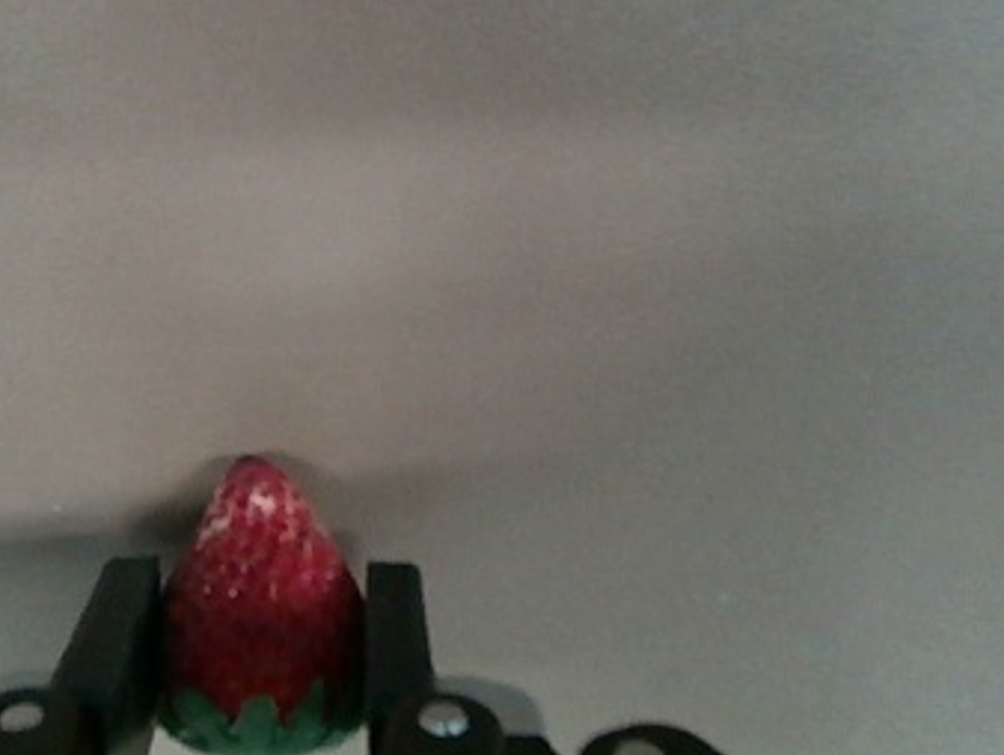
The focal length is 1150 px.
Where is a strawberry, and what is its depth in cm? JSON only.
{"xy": [259, 595], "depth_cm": 14.2}
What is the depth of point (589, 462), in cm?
16.5
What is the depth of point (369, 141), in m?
0.147
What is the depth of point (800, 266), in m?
0.157
